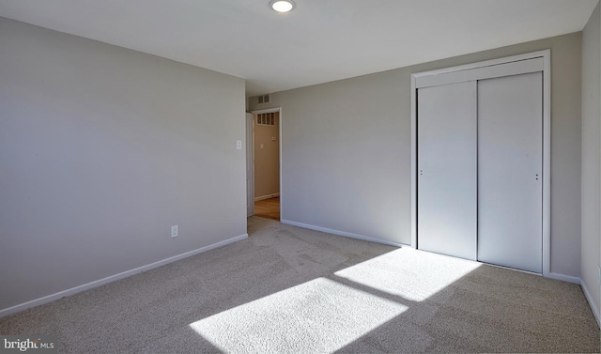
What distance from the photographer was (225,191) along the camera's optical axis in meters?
4.00

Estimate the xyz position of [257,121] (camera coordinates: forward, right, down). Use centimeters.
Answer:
(747, -106, -138)

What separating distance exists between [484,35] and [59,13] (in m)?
3.46

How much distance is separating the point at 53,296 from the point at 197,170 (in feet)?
5.78

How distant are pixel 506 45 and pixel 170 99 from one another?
139 inches

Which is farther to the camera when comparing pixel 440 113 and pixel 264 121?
pixel 264 121

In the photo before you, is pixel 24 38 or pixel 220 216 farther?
pixel 220 216

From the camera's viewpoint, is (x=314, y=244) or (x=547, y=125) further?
(x=314, y=244)

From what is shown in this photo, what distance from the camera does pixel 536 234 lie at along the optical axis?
293 centimetres

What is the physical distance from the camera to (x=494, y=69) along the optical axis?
3051mm

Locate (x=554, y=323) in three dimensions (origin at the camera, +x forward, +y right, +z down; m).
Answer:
(2.12, 1.79, 1.03)

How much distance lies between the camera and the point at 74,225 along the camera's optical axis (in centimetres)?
263

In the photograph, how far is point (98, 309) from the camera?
2.37 m

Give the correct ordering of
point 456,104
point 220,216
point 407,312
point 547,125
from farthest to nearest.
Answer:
point 220,216 → point 456,104 → point 547,125 → point 407,312

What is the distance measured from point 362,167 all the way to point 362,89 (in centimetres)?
105

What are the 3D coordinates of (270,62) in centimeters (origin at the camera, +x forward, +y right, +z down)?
(341, -34, -130)

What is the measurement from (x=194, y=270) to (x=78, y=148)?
5.13ft

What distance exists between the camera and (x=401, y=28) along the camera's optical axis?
252 cm

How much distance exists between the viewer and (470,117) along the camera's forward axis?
3229 mm

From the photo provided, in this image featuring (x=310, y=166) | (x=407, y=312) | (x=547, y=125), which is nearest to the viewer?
(x=407, y=312)

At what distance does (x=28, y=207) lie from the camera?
2379 millimetres

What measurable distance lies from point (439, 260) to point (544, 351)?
1.54 meters

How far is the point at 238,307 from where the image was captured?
93.2 inches
